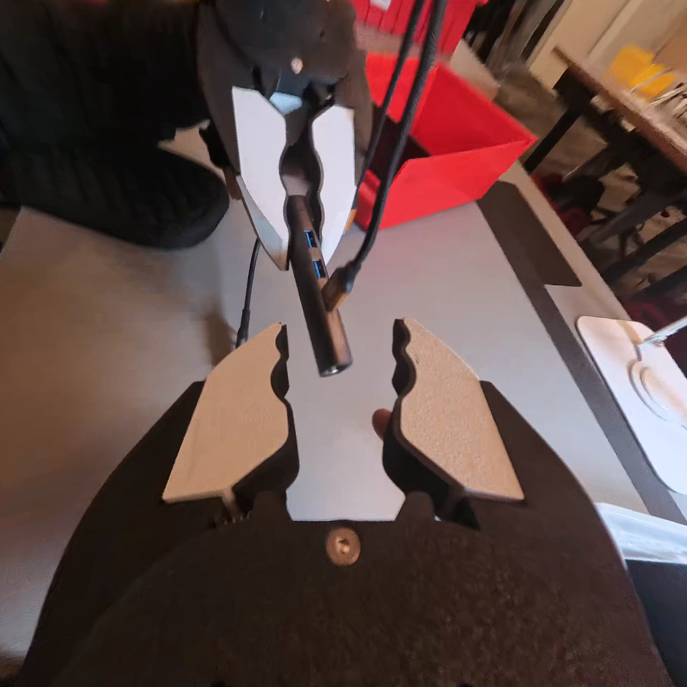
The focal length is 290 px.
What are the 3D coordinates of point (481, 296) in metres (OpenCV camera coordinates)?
(0.180, -0.061, 0.375)

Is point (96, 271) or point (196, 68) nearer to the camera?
point (196, 68)

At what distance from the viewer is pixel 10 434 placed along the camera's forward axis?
0.588 ft

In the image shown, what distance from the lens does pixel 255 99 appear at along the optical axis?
0.151m

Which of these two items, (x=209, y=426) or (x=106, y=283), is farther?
(x=106, y=283)

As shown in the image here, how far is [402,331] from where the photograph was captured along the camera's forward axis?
0.119 m

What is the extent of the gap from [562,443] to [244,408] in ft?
1.133

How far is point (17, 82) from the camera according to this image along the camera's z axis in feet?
0.746

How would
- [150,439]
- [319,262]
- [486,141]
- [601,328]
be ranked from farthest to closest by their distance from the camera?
[486,141] → [601,328] → [319,262] → [150,439]

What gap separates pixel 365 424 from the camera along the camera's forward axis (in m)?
0.248

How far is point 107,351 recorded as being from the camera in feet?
0.714

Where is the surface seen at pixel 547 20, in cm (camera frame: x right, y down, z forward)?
(290.1, -458.1, 408.9)

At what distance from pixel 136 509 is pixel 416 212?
1.367ft

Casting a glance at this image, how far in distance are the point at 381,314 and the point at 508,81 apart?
5.212 meters

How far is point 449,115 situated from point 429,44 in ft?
1.659

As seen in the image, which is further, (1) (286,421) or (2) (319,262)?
(2) (319,262)

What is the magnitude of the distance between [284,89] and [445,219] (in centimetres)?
33.6

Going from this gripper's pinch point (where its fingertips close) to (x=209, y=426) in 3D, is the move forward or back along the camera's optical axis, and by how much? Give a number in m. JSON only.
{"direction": "back", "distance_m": 0.068}

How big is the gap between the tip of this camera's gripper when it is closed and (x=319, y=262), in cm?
4.5

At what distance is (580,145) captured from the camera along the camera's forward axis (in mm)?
3317

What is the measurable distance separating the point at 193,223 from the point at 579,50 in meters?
5.907

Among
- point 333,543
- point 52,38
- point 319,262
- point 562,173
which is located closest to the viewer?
point 333,543

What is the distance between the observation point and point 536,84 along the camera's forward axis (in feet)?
13.295

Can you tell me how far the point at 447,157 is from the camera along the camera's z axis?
30.9 cm

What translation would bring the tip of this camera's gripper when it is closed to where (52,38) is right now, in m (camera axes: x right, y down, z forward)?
(-0.222, -0.225, 0.076)

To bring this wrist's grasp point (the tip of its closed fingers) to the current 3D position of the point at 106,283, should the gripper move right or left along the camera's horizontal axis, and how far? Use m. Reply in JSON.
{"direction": "left", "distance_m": 0.199}

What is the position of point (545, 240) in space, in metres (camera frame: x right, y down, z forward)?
(0.346, -0.176, 0.493)
